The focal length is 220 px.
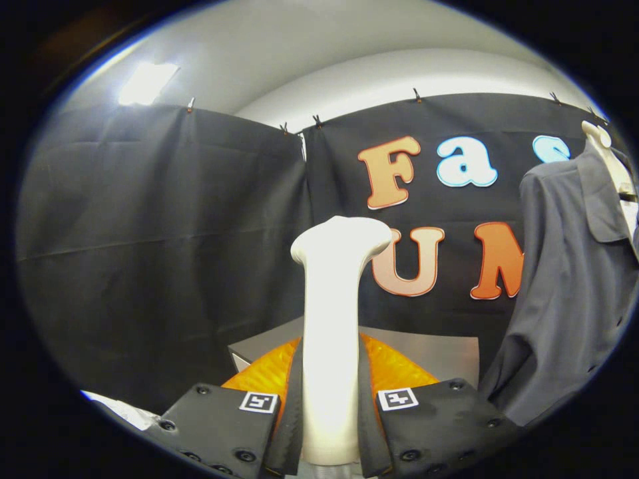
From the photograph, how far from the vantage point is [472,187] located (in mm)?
650

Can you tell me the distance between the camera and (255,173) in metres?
0.903

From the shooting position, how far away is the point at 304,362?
0.097 metres

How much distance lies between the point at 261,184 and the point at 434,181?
0.730 metres

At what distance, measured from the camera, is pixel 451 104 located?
0.661m

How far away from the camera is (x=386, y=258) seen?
89.8 cm

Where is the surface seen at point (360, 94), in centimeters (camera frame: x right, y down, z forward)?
(22.7, -99.6, 100.7)

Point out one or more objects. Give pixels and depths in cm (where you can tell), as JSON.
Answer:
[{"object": "mannequin", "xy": [612, 159]}, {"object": "garment steamer", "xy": [334, 319], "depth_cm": 11.7}, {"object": "grey table", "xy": [431, 349], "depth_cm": 37.7}, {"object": "black cloth wall", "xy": [164, 253], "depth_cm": 57.7}]

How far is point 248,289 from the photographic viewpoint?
79.0 cm

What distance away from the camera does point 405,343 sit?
427 millimetres

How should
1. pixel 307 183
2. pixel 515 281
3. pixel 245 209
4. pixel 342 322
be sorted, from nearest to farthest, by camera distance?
pixel 342 322 < pixel 515 281 < pixel 245 209 < pixel 307 183

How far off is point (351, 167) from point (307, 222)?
1.266 ft

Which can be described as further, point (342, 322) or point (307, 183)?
point (307, 183)

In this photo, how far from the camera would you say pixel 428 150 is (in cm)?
76.3

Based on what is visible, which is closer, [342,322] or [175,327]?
[342,322]

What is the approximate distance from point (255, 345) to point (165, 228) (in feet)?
1.658

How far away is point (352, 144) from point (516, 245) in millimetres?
911

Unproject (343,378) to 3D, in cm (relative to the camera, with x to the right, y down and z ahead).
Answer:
(1.0, 7.7, 8.4)
